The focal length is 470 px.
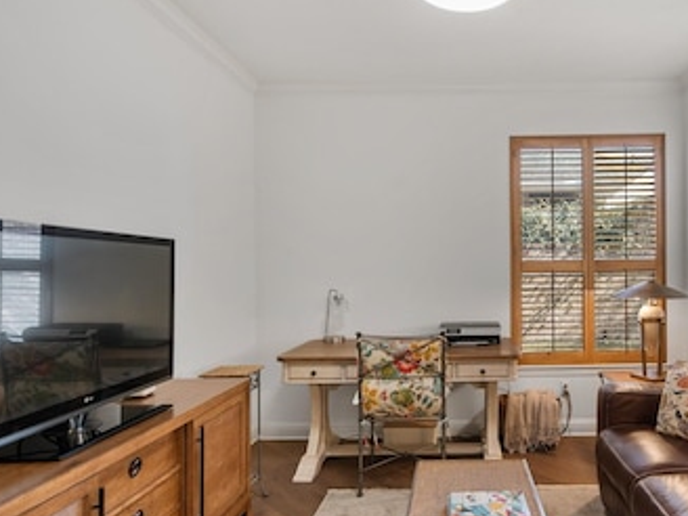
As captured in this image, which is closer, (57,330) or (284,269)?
(57,330)

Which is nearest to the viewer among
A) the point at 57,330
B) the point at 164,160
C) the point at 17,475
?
the point at 17,475

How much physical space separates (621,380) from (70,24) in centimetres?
300

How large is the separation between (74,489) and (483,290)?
2679mm

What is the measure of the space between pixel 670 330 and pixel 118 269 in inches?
138

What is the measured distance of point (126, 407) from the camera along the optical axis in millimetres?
2131

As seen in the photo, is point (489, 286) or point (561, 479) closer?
point (561, 479)

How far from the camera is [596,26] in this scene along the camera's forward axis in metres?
2.54

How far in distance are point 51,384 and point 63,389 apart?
6cm

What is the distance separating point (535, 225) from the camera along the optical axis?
345cm

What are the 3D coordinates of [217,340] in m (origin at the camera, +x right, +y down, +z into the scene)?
(-0.73, 0.55, 3.35)

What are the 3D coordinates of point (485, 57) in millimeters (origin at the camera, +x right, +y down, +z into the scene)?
(971, -1327, 3078)

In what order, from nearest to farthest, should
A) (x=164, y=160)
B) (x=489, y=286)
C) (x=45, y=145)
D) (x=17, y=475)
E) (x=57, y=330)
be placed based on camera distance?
(x=17, y=475) → (x=57, y=330) → (x=45, y=145) → (x=164, y=160) → (x=489, y=286)

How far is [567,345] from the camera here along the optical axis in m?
3.35

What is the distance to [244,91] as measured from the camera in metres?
3.81

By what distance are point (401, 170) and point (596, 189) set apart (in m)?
1.52

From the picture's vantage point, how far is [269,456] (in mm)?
3475

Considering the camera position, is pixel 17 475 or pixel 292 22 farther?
pixel 292 22

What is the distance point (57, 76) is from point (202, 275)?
126 centimetres

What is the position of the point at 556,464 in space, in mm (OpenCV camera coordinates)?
(1401, 1363, 2786)

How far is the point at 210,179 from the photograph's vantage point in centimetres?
335

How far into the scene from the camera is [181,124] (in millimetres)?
3069

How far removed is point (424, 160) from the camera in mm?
3636
